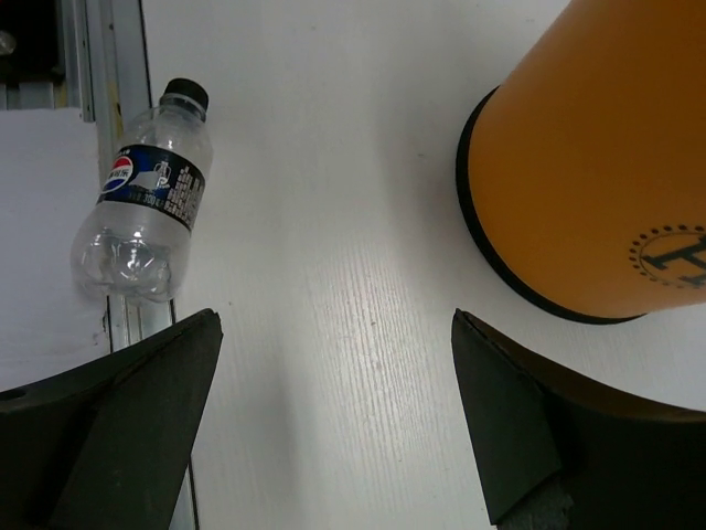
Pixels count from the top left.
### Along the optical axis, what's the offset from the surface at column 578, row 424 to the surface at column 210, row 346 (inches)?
2.9 inches

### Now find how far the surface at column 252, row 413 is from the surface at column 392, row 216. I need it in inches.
6.8 inches

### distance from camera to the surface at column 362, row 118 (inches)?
13.6 inches

